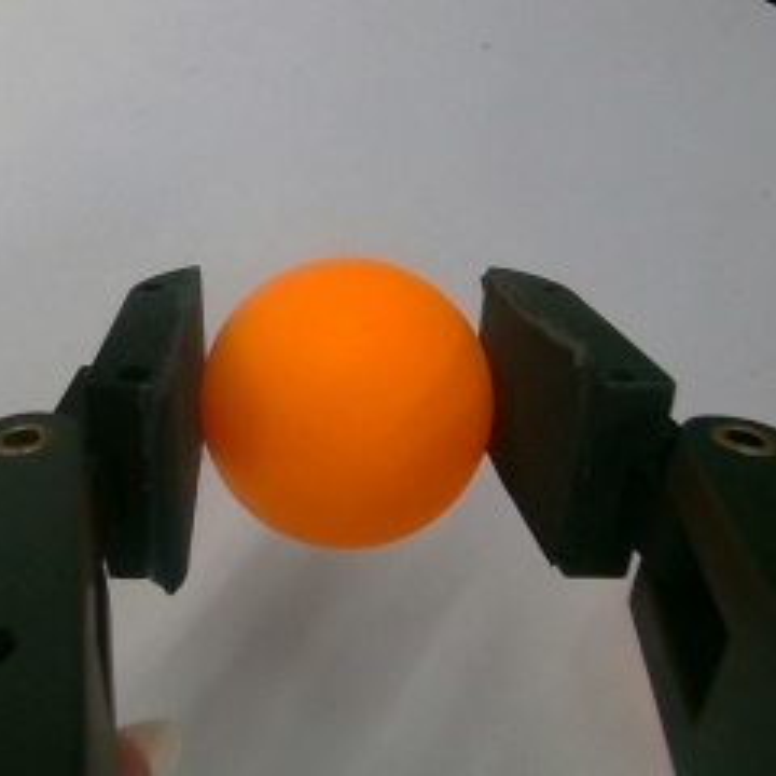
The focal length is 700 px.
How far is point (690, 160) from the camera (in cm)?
23.0
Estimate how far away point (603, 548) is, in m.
0.087
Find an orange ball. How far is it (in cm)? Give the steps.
Position in the image: (347, 383)
Edge pixels: (345, 260), (345, 548)
Span in pixels = 548 - 260 = 288 px
Actual span ≈ 3.8 cm
Distance from the camera = focal length * actual span / span in pixels = 700 * 3.8 / 288 = 9.2 cm
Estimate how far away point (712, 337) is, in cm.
19.3
